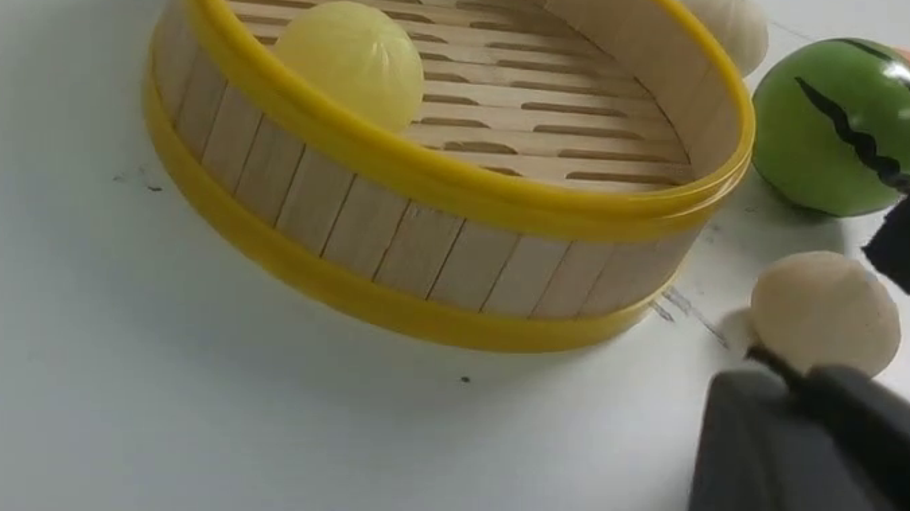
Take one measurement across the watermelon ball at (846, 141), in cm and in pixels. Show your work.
Real span ≈ 7.4 cm
Edge pixels: (844, 216), (849, 38)
Span in pixels = √((849 - 844)² + (216 - 38)²) = 178 px
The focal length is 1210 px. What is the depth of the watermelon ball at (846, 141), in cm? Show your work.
Distance from the camera = focal length × real span / span in pixels = 1210 × 7.4 / 178 = 50.3 cm
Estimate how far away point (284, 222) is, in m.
0.389
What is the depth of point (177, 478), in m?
0.323
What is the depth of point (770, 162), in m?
0.513
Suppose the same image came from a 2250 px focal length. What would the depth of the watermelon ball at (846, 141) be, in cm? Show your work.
Distance from the camera = focal length × real span / span in pixels = 2250 × 7.4 / 178 = 93.5 cm
